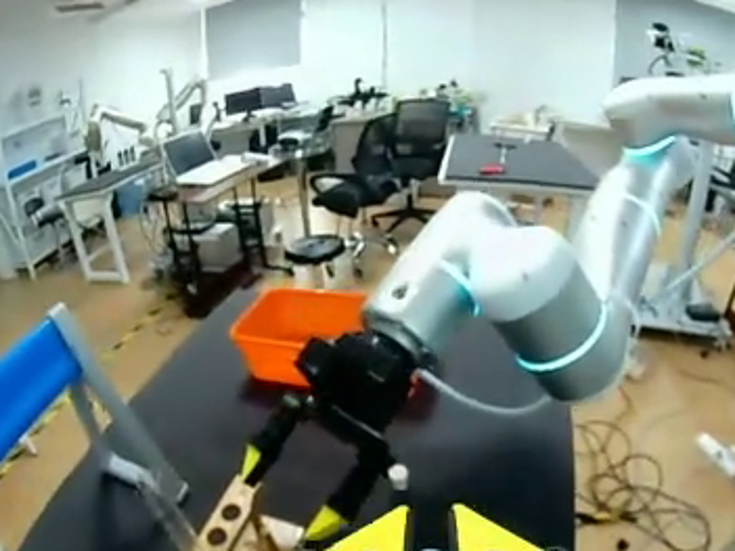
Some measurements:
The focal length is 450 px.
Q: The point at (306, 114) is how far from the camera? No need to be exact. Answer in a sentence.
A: Relative to the camera, the point at (306, 114) sits at a depth of 201 inches.
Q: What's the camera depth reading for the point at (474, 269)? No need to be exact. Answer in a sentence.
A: The estimated depth of the point at (474, 269) from the camera is 16 inches.
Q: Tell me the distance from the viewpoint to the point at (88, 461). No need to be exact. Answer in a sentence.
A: The camera's distance to the point at (88, 461) comes out to 21 inches.
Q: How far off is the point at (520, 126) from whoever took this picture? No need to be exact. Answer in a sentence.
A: The depth at the point at (520, 126) is 129 inches.
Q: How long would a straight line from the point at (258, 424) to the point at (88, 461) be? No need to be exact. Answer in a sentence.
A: The Euclidean distance from the point at (258, 424) to the point at (88, 461) measures 11 inches.
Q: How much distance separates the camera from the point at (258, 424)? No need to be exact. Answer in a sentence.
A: From the lens, the point at (258, 424) is about 24 inches away.
